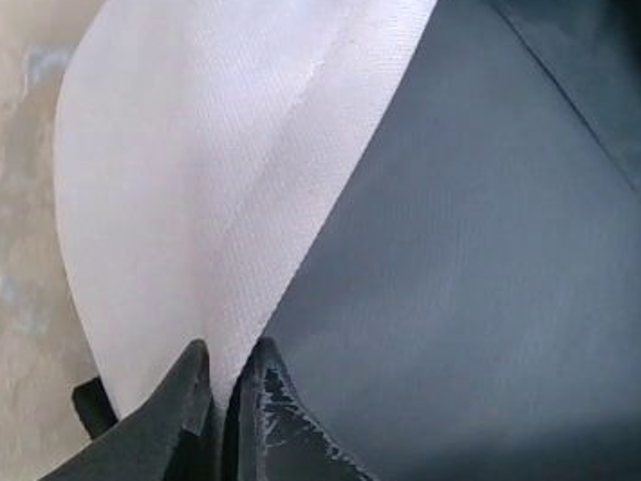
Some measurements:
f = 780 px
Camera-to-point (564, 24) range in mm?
304
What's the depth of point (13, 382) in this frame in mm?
227
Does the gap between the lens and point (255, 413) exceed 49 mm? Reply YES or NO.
YES
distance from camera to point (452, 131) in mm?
279
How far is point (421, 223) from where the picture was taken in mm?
267
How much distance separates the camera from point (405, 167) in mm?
270
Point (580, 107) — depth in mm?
298
